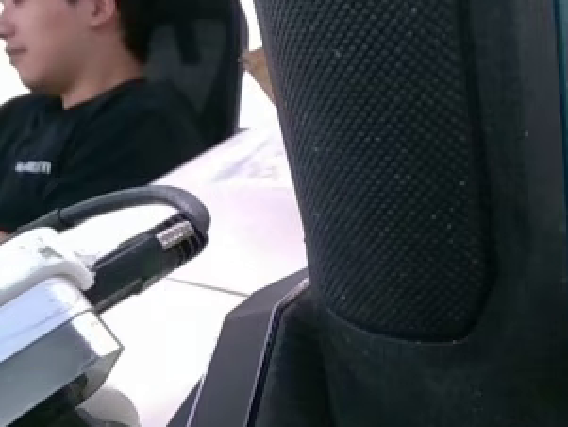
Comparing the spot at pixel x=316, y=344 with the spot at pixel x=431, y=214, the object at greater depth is the spot at pixel x=316, y=344.
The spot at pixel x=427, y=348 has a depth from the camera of 0.069 m.
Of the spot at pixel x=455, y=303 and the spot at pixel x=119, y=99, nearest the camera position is the spot at pixel x=455, y=303.
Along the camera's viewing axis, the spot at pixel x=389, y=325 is 0.071 m out.
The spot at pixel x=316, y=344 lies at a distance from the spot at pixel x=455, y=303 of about 0.025 m.
